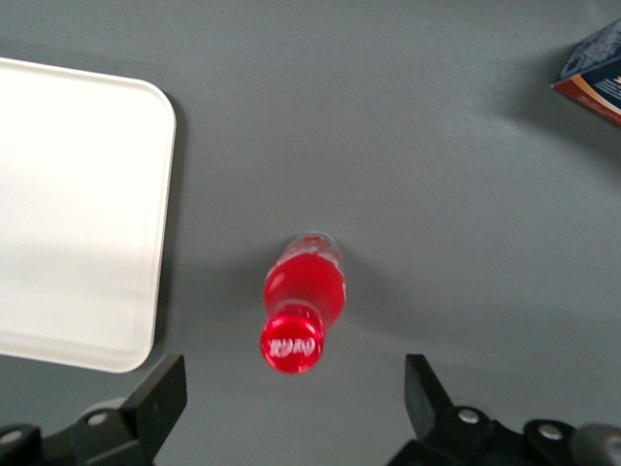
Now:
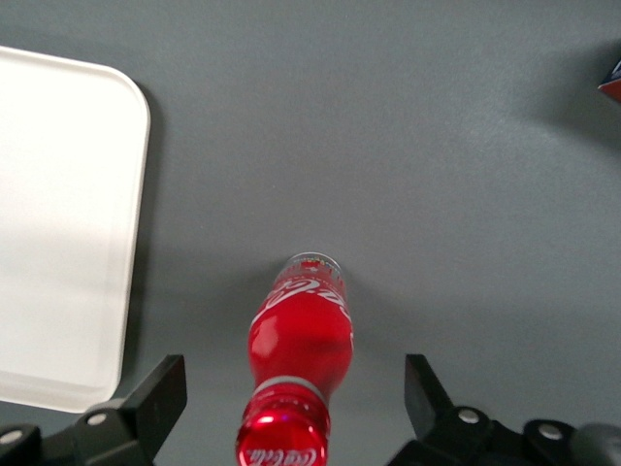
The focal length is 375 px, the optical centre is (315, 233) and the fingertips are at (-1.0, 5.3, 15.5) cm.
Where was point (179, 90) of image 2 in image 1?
[199, 98]
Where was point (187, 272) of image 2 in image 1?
[208, 251]
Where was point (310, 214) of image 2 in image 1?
[311, 199]
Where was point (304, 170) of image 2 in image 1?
[305, 162]
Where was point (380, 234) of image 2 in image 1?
[371, 215]
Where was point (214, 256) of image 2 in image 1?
[231, 237]
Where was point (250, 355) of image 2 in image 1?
[265, 297]
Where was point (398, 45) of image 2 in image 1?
[381, 55]
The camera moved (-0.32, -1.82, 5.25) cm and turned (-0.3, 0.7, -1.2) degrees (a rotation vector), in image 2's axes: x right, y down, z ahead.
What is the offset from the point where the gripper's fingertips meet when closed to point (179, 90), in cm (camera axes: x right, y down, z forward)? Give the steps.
Match in image 1: (199, 98)
Lens distortion: small
Without the rotation = (199, 98) rotated by (0.3, -0.7, 1.2) degrees = (197, 93)
Shift in x = 197 − 179 = 18 px
Pixels from centre = 197 − 315 = -118 px
Depth = (focal length × move right − pixels from centre × move ahead) / shift = (375 × (-0.32) − (-118) × 5.25) / 18 = (-120 − (-619.5)) / 18 = 499.5 / 18 = 27.8 cm
Right of the camera ≈ -10.2 cm
Down from the camera ≈ -10.7 cm
From the fingertips = (right, down, depth) − fingertips = (-10.2, -10.7, 27.8) − (-1.0, 5.3, 15.5) = (-9.2, -16.0, 12.3) cm
If I closed now, would that point be between the fingertips? no
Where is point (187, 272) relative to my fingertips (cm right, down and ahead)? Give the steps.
Match in image 1: (208, 251)
Lens distortion: small
Without the rotation = (208, 251) rotated by (0.3, -0.7, 1.2) degrees = (203, 247)
Shift in y = 247 − 272 = -25 px
Pixels from centre = 247 − 233 = 14 px
Depth = (focal length × move down − pixels from centre × move ahead) / shift = (375 × (-1.82) − 14 × 5.25) / (-25) = (-682.5 − 73.5) / (-25) = -756 / (-25) = 30.2 cm
Right of the camera = (x − centre x) × depth / focal length = (187 − 315) × 30.2 / 375 = -10.3 cm
Down from the camera = (y − centre y) × depth / focal length = (272 − 233) × 30.2 / 375 = 3.1 cm
From the fingertips = (right, down, depth) − fingertips = (-10.3, 3.1, 30.2) − (-1.0, 5.3, 15.5) = (-9.3, -2.2, 14.7) cm
If I closed now, would that point be between the fingertips? no
